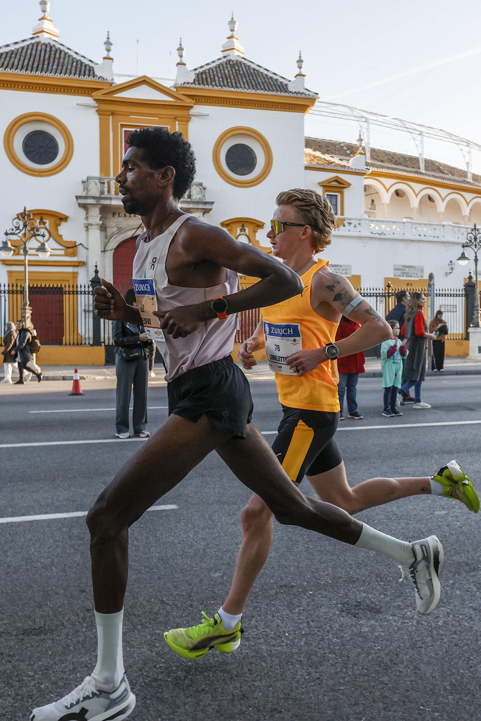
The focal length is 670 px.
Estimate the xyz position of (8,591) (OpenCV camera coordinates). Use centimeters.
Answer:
(-119, 118, 343)

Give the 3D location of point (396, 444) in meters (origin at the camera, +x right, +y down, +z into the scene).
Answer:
(1.77, 0.95, 7.58)

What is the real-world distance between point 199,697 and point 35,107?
3059 centimetres

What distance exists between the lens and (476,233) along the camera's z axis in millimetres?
26641

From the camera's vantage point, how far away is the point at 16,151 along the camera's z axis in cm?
2916

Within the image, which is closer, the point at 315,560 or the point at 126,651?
the point at 126,651

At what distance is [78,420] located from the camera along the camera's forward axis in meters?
9.79

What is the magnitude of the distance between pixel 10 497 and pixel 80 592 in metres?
2.14

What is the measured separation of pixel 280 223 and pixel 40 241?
26.7 meters

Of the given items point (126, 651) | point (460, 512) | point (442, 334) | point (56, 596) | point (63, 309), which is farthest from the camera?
point (63, 309)

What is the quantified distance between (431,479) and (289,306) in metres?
1.23

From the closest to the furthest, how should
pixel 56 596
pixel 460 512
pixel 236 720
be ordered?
pixel 236 720
pixel 56 596
pixel 460 512

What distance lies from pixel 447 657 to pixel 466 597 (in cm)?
69

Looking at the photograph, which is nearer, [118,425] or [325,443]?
[325,443]

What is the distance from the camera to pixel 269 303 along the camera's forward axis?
2488mm

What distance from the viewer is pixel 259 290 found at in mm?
2469

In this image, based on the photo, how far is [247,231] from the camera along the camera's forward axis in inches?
1231

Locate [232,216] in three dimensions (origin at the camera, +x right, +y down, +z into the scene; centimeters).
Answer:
(-38, -672, 3117)

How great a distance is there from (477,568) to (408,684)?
1423mm

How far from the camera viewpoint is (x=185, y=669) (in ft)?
8.65

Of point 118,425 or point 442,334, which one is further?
point 442,334

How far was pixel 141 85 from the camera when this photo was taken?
29938 mm

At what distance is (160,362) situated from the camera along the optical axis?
23875 millimetres
